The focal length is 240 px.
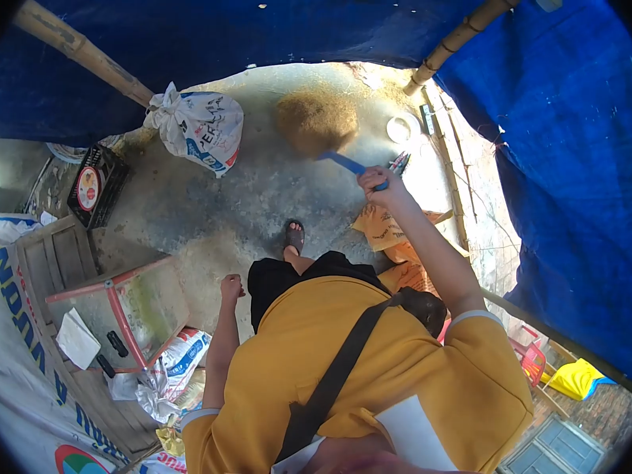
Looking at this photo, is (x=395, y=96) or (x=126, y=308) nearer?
(x=126, y=308)

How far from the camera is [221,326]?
1.613ft

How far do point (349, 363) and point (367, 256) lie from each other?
47.36 inches

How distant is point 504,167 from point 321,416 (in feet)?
3.57

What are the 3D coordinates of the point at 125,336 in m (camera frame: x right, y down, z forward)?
(-0.709, 0.373, 0.640)

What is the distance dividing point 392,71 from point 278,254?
1325mm

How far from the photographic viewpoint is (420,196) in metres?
1.28

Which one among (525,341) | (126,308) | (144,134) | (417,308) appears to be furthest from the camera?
(525,341)

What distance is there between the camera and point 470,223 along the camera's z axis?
55.38 inches

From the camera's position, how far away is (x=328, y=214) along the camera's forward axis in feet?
4.24

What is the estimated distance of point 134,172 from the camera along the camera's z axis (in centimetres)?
110.5

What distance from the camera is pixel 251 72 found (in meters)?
1.12

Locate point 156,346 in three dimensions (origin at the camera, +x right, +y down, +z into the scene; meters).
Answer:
(-0.723, 0.497, 0.842)

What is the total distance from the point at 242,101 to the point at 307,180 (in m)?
0.59

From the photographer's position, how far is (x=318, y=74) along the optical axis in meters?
1.19

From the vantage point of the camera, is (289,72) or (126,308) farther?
(289,72)

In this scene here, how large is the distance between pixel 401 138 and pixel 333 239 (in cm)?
73.7

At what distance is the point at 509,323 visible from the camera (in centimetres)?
172.3

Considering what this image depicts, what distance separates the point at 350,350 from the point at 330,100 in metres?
1.29

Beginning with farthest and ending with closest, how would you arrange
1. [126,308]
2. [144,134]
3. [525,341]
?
1. [525,341]
2. [144,134]
3. [126,308]

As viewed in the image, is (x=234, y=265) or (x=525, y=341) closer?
(x=234, y=265)

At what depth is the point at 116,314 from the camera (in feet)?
2.07

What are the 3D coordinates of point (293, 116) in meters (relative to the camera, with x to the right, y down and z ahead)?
(-0.117, -0.621, 1.140)
